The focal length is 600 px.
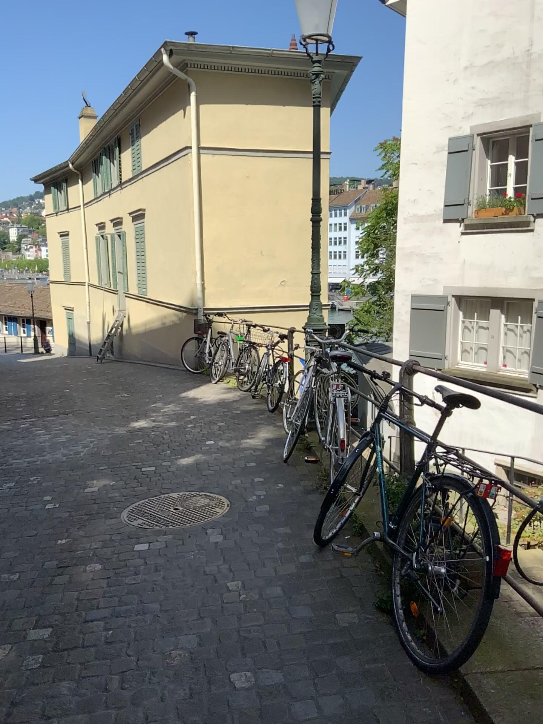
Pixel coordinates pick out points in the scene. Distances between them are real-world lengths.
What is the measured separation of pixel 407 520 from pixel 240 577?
0.92 metres

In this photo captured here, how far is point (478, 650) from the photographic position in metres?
2.22

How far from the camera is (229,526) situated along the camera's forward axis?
3648mm

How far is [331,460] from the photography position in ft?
14.3

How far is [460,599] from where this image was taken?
254cm

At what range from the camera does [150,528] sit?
144 inches

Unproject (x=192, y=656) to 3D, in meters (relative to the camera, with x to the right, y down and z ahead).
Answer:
(-0.31, 1.15, 2.35)

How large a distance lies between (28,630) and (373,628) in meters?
1.47

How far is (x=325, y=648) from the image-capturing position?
2.36 m

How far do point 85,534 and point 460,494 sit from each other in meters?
2.35

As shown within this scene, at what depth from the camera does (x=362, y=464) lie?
344 centimetres

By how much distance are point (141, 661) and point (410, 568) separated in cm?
112

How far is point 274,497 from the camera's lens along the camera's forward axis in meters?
4.16

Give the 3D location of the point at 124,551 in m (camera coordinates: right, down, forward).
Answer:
(-0.82, 1.06, 3.35)

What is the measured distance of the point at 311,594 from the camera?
2775mm

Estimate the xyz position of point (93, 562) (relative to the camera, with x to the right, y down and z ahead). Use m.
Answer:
(-0.96, 1.09, 3.23)
